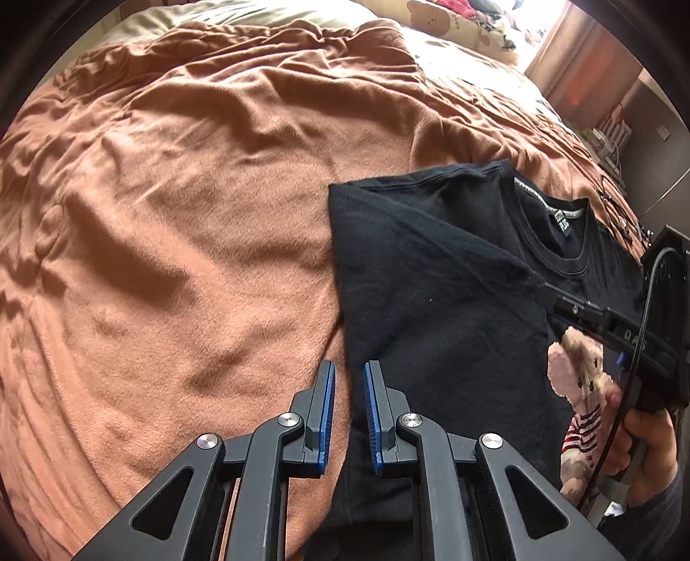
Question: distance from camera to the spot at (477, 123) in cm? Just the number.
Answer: 25.4

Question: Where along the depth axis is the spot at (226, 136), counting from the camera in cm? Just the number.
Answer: 17.2

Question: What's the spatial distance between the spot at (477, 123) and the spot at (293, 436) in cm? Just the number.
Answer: 37.4

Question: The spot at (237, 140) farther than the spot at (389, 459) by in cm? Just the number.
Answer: 11.0

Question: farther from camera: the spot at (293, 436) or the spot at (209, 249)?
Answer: spot at (209, 249)

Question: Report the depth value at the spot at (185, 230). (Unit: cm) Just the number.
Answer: 15.4

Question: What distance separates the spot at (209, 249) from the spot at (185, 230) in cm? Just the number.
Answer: 2.5

